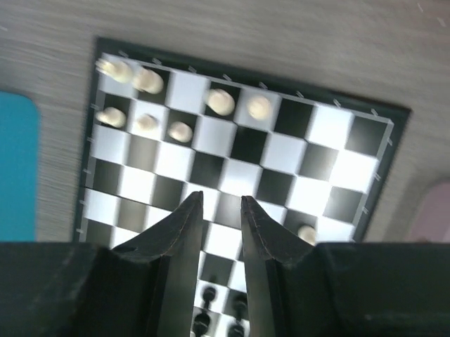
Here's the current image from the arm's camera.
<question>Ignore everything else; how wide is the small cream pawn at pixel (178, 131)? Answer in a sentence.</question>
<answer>I'd estimate 2.2 cm.</answer>
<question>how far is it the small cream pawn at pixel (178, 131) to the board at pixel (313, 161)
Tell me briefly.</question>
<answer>approx 12.1 cm</answer>
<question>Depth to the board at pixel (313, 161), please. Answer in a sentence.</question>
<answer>The depth is 24.0 cm.</answer>
